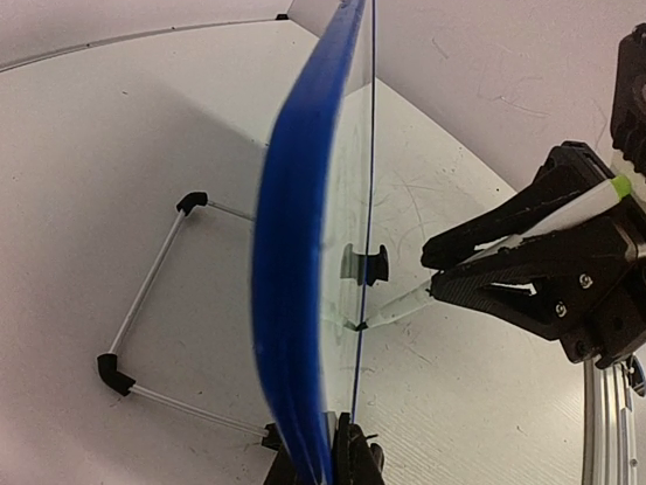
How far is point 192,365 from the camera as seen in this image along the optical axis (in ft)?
0.725

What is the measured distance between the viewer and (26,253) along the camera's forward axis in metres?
0.207

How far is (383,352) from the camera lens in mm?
296

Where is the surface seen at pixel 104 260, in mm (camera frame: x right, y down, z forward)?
(-143, 12, 234)

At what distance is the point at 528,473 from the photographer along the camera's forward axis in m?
0.275

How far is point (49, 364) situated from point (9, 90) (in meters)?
0.273

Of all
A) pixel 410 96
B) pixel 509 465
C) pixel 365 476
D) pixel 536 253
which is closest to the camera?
pixel 365 476

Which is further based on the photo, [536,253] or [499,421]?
[499,421]

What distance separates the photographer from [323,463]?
6.1cm

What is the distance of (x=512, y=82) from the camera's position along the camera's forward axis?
60.9 cm

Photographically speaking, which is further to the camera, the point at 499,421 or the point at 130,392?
the point at 499,421

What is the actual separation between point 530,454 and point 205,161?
0.397 metres

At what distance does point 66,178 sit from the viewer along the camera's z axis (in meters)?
0.256

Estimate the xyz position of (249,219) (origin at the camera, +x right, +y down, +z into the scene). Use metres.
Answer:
(-0.060, -0.019, 0.320)

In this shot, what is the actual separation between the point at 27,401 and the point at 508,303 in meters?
0.242

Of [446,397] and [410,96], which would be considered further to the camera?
[410,96]

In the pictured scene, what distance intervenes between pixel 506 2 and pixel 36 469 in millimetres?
807

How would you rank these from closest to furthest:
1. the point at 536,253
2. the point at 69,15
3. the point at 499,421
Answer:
1. the point at 536,253
2. the point at 499,421
3. the point at 69,15

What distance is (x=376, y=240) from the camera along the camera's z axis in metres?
0.379

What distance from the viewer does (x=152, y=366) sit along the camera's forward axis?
0.684ft

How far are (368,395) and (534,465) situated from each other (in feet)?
0.603

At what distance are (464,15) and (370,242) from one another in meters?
0.502

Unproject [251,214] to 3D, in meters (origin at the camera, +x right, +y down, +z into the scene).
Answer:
(-0.059, -0.023, 0.325)
